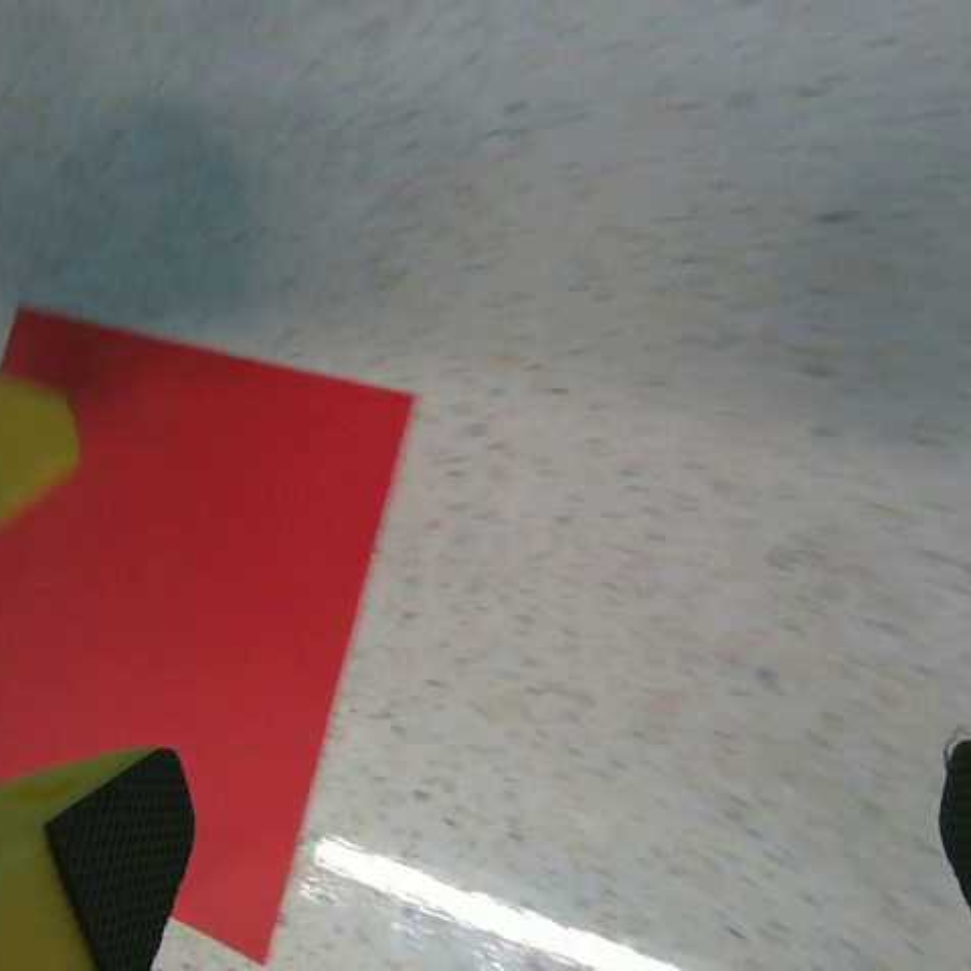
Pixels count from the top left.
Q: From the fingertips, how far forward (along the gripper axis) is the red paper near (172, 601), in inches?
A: around 6.4 in
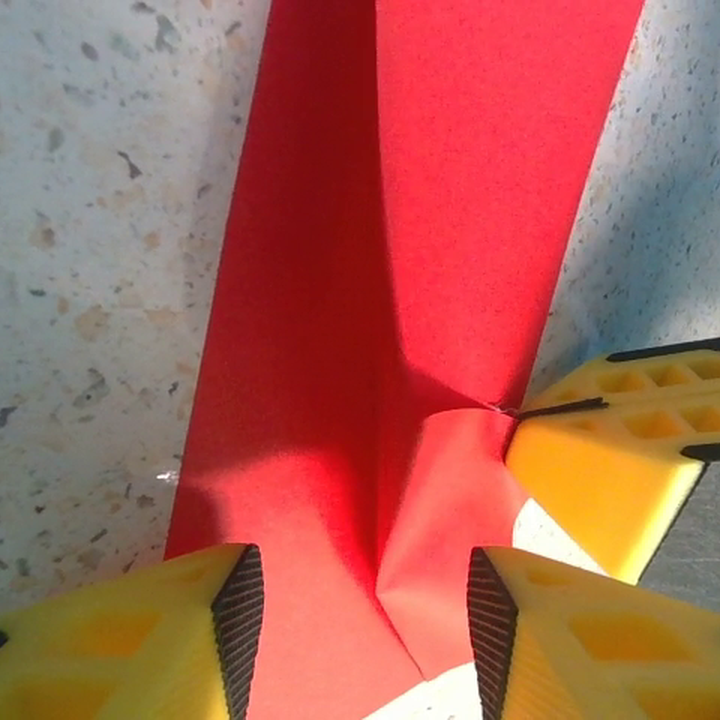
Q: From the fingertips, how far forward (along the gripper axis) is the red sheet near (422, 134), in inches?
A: around 1.5 in
